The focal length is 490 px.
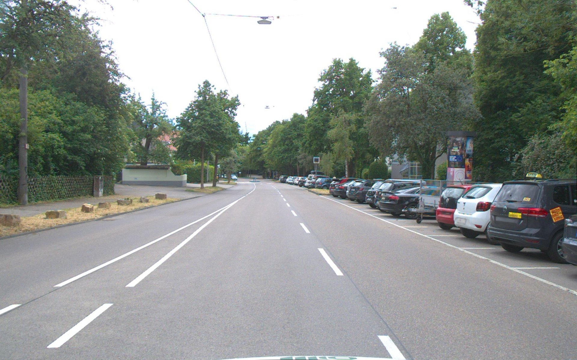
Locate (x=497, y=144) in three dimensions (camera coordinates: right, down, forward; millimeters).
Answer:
(13326, -2053, 31605)

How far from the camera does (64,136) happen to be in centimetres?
2407

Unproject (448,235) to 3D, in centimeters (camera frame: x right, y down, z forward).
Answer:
(446, 161, 1392)

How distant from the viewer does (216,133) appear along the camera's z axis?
44.2 metres

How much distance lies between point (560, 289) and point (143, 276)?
20.7ft

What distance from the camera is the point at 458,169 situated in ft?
89.3

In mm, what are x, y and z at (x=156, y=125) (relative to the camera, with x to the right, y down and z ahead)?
(-14985, -5395, 53257)

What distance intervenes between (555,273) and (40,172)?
21604 millimetres

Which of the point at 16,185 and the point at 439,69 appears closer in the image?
the point at 16,185

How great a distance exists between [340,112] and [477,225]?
46402 millimetres

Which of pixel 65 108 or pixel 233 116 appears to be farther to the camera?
pixel 233 116

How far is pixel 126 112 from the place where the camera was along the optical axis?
92.5 feet

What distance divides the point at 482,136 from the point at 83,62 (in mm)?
25110

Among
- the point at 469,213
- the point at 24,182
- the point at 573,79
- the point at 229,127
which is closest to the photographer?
the point at 469,213

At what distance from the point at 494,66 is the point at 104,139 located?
25254 millimetres

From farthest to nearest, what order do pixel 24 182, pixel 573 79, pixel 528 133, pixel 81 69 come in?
pixel 528 133 > pixel 81 69 > pixel 573 79 > pixel 24 182

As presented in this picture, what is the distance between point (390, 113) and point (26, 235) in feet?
75.3

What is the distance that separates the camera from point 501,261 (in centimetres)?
968

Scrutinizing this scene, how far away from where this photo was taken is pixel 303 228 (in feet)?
48.6

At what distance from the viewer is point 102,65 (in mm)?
25514

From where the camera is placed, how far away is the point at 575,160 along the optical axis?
81.1ft

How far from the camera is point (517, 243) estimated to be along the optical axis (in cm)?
1008

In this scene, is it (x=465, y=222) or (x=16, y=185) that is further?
(x=16, y=185)
